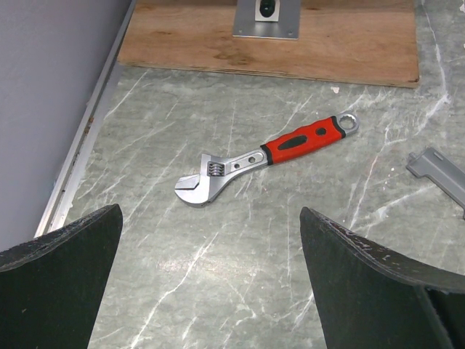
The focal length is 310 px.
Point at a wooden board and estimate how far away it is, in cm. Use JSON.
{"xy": [354, 46], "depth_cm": 45.5}
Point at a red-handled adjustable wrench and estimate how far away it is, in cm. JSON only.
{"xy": [198, 189], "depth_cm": 39.5}
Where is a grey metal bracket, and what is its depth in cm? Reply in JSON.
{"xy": [249, 28], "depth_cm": 47.9}
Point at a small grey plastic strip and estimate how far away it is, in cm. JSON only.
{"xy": [429, 165], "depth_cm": 38.7}
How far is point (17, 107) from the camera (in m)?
0.378
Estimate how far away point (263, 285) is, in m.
0.359
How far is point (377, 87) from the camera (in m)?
0.441
